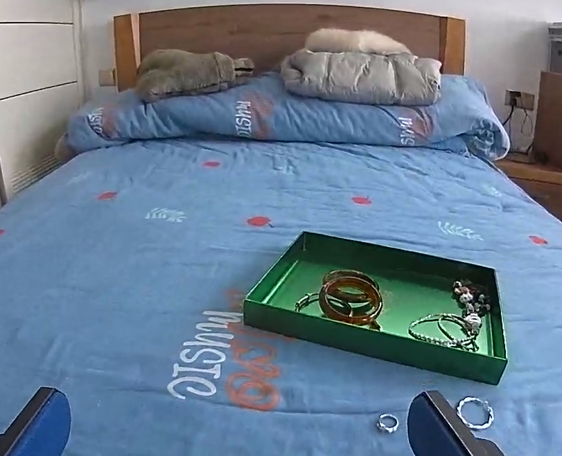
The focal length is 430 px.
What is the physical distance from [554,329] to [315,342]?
1.104 ft

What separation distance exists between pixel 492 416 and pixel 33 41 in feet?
6.106

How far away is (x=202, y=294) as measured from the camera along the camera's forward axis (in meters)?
0.545

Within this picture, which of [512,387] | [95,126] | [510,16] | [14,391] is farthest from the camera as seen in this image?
[510,16]

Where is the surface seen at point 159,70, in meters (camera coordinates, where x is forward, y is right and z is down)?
(1.407, -0.418, -0.571)

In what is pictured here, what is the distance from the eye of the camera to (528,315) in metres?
0.514

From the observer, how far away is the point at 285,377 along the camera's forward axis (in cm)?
40.5

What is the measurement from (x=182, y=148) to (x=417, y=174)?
2.360ft

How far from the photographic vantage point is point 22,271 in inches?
23.50

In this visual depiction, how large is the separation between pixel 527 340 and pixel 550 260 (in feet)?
0.975

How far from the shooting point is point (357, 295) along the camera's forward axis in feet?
1.698

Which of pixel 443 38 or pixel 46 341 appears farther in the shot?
pixel 443 38

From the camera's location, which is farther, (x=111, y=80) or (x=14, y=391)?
(x=111, y=80)

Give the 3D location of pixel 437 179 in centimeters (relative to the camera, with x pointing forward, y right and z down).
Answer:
(109.0, 42.1, -13.5)

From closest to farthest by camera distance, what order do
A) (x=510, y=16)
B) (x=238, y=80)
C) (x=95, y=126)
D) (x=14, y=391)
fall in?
(x=14, y=391)
(x=95, y=126)
(x=238, y=80)
(x=510, y=16)

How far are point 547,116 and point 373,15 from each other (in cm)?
94.6

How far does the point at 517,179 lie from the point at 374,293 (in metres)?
1.398

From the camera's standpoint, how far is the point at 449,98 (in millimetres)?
1403

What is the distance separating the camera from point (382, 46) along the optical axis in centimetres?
144.9

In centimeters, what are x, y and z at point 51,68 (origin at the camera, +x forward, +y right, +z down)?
(157.3, -97.1, -72.4)

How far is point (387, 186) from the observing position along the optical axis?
1.004 meters

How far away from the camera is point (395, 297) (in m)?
0.546

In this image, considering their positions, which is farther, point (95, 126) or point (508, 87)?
point (508, 87)
